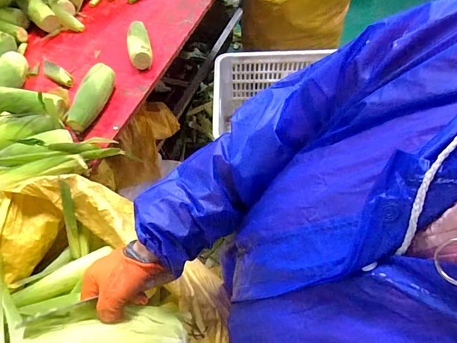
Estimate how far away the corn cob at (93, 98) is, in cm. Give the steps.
Opposite edges: (108, 66), (73, 131)
Real span: about 19.1 cm
Span in pixels = sqrt((108 - 73)^2 + (131 - 66)^2) = 74 px
Focal length: about 310 px
Depth = focal length * real span / span in pixels = 310 * 19.1 / 74 = 80.0 cm
